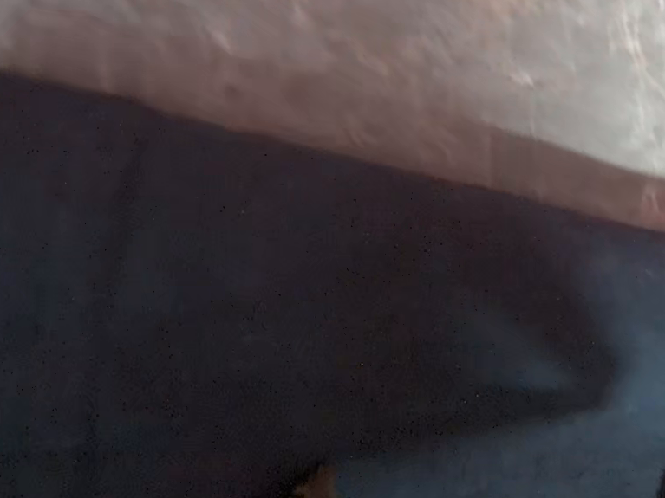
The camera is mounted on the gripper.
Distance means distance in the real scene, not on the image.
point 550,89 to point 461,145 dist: 2 cm
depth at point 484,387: 11 cm
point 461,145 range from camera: 10 cm
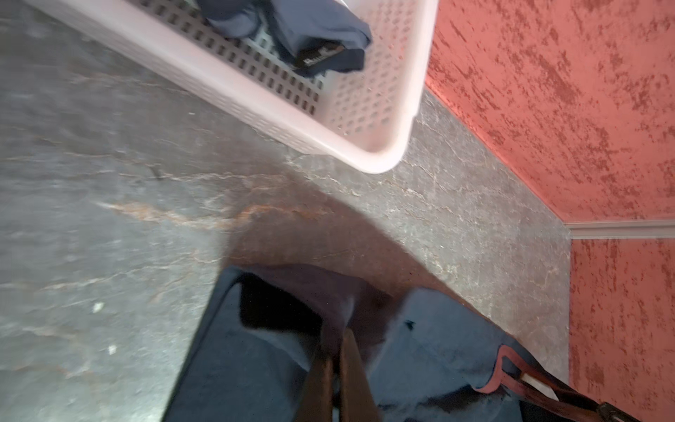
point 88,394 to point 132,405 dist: 3 cm
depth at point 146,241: 18 cm
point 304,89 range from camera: 25 cm
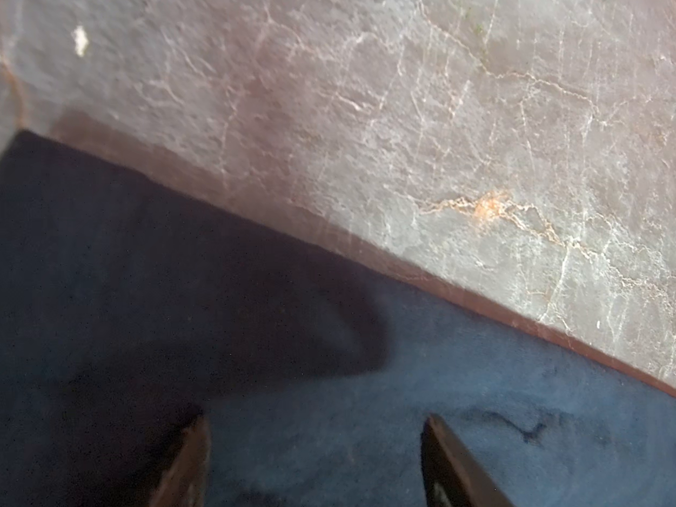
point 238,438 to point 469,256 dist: 10 cm
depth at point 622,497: 22 cm
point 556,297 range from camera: 18 cm
